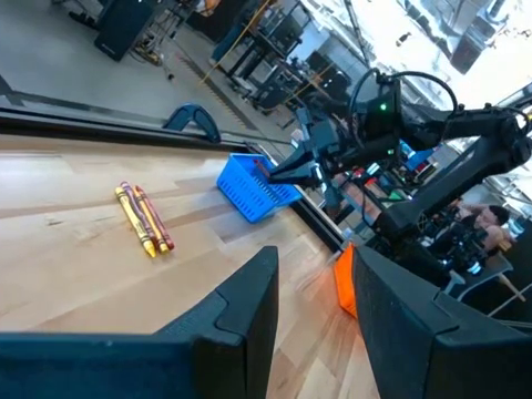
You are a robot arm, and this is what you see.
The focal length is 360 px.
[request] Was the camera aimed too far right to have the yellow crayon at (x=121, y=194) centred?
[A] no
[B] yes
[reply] [B]
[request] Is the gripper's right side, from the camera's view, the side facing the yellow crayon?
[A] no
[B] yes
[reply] [A]
